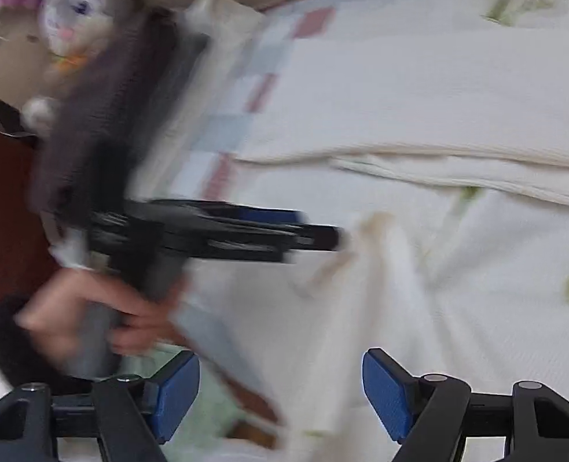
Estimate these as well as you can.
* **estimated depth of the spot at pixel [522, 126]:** 26.9cm.
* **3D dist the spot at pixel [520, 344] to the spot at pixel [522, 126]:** 15.4cm.
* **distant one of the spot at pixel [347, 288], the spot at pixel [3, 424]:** The spot at pixel [347, 288].
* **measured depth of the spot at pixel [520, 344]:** 21.3cm.
